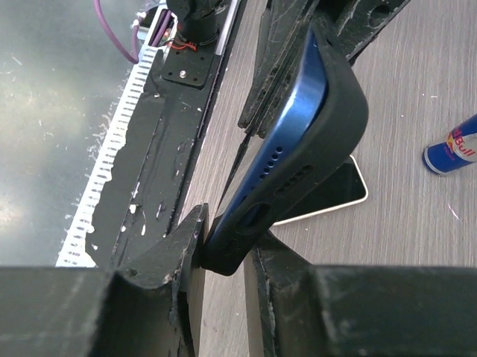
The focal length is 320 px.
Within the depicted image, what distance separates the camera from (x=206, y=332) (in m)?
0.402

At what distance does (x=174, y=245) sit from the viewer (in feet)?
0.316

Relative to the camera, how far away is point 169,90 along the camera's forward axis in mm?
496

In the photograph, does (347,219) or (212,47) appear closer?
(347,219)

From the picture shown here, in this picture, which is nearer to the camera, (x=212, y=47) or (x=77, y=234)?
(x=77, y=234)

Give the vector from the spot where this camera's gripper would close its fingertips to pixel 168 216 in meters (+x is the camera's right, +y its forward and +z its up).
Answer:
(-0.090, 0.293, -0.036)

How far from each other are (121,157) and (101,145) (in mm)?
36

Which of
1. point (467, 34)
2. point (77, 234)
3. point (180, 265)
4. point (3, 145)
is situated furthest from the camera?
point (467, 34)

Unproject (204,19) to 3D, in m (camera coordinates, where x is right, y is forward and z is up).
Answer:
(-0.050, 0.457, 0.228)

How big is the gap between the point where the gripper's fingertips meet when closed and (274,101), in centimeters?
6.4

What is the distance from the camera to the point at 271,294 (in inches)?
2.68

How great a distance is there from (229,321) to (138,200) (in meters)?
0.200

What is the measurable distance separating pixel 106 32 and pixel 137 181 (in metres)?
0.265

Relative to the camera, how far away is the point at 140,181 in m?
0.453

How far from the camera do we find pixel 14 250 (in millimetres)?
415

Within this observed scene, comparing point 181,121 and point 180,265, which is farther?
point 181,121

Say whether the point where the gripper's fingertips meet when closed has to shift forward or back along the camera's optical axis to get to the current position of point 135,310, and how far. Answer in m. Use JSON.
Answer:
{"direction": "back", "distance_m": 0.101}

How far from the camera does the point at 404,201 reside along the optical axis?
46.5 cm

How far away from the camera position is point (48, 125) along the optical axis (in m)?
0.469

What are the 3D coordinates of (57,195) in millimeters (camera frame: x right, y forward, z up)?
(-251, 439, -23)

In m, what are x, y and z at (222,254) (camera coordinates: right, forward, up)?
(-0.005, 0.105, -0.025)

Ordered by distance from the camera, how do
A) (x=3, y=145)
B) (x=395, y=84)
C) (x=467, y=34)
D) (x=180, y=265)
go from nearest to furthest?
(x=180, y=265) < (x=3, y=145) < (x=395, y=84) < (x=467, y=34)

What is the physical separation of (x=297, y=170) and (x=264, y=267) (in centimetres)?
2.6

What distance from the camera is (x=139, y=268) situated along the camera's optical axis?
79 mm

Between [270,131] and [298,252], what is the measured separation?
1.263 ft

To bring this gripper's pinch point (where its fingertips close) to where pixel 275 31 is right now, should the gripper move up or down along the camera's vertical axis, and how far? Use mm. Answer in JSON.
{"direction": "up", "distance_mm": 88}

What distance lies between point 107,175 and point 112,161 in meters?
0.023
